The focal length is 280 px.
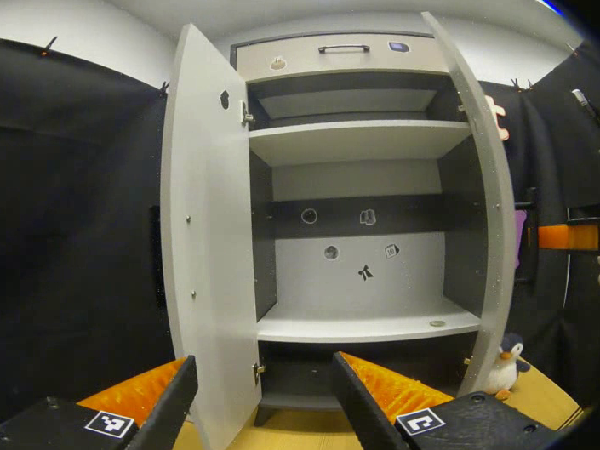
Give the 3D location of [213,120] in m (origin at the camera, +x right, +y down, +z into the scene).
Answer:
(-0.114, -0.165, 0.339)

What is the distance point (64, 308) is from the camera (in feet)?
1.876

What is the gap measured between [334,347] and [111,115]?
3.847 feet

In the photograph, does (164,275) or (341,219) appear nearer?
(164,275)

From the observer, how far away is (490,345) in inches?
14.05

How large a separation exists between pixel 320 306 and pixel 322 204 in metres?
0.299

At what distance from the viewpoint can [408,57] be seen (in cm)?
45.1

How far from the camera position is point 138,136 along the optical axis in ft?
2.964

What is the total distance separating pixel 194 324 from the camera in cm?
26.4

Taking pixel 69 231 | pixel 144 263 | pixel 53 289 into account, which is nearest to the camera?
pixel 53 289

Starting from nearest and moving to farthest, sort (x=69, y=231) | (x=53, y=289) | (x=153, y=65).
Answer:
1. (x=53, y=289)
2. (x=69, y=231)
3. (x=153, y=65)

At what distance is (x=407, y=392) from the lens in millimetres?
93

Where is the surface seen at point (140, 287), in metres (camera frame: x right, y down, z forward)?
(-0.600, 0.263, 0.889)

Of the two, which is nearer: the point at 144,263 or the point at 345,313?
the point at 345,313

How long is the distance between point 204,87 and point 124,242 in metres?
0.784

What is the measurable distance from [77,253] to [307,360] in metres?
0.801

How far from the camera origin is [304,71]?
479mm

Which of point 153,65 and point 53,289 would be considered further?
point 153,65

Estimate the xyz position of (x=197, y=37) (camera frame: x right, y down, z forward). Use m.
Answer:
(-0.135, -0.315, 0.287)

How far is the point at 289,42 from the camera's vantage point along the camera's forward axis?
0.486 m

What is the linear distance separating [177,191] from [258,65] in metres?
0.426

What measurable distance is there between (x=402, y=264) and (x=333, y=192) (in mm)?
287

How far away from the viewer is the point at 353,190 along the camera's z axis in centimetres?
71.1
